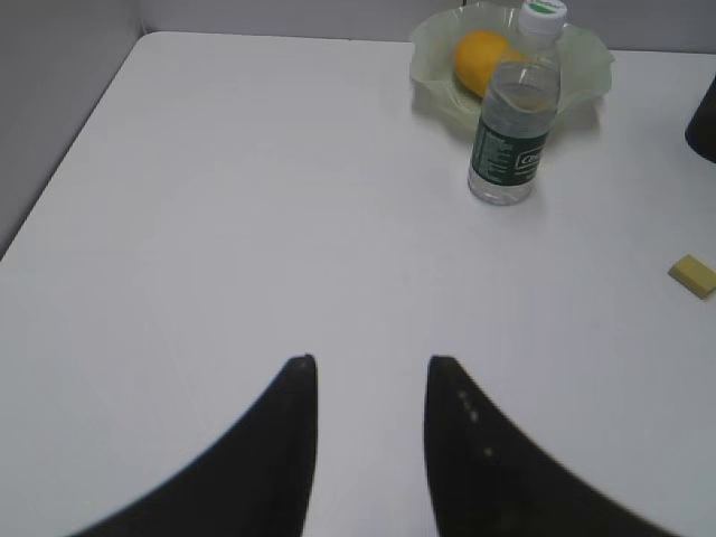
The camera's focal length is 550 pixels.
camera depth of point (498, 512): 6.6 cm
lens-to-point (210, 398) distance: 37.2 cm
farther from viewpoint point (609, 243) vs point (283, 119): Point (283, 119)
